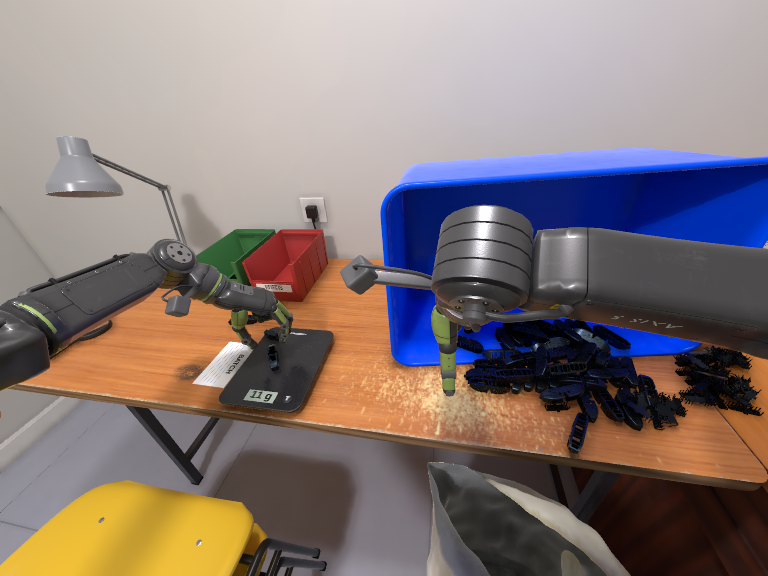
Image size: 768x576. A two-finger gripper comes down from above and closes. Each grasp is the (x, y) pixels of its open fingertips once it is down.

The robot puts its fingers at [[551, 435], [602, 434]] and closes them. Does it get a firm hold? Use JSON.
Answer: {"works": true}

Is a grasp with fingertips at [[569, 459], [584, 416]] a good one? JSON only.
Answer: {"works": false, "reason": "blocked"}

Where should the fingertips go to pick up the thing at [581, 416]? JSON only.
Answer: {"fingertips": [[562, 429], [590, 443]]}

